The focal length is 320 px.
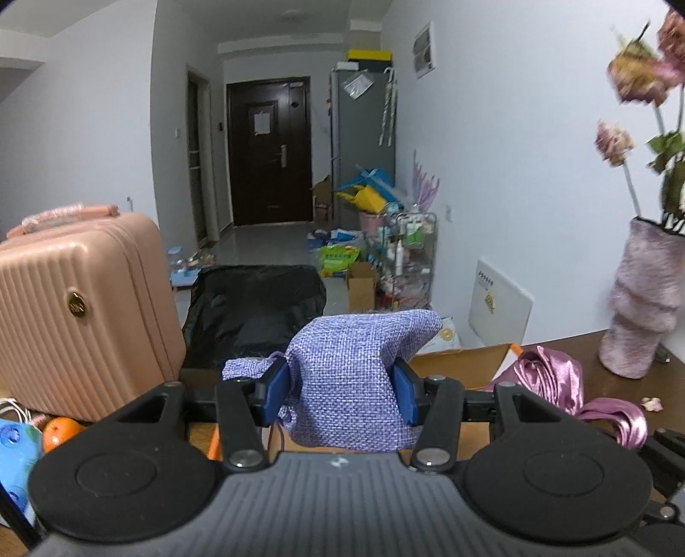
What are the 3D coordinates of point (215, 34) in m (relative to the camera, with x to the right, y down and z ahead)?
(-1.571, -3.144, 2.835)

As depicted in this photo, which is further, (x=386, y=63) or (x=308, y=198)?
(x=308, y=198)

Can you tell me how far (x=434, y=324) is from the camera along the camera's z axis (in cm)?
16.4

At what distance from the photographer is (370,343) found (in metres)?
0.135

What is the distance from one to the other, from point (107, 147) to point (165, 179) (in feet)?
2.023

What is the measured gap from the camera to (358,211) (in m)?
2.664

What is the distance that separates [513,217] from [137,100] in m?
2.624

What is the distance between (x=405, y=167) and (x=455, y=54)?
1158 mm

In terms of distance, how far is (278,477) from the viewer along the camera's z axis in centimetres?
5.3

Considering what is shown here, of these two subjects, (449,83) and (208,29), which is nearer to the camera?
(449,83)

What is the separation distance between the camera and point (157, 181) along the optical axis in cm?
217.6

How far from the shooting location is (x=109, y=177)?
1997 mm

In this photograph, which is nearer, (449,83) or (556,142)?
(556,142)

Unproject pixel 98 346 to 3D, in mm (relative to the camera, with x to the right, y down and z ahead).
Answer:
(-235, 58, 242)

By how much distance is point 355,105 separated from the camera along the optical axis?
244.4cm

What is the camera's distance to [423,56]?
5.268ft

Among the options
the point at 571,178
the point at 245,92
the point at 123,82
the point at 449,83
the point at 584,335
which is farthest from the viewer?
the point at 245,92

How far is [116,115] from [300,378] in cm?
280.2

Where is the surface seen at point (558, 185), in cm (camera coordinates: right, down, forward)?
(65.8, -30.7, 77.6)

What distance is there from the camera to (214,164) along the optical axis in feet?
11.639

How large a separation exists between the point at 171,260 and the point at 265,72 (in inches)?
117.89

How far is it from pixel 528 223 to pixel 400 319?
1.047 m

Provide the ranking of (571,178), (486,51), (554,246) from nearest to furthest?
(571,178) < (554,246) < (486,51)
